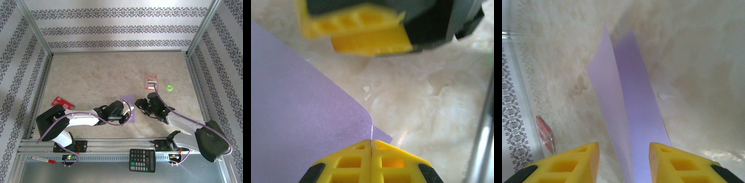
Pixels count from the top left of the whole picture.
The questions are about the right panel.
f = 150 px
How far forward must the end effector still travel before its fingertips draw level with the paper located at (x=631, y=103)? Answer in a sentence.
The approach depth from the fingertips to the paper located at (x=631, y=103) is about 7.6cm.
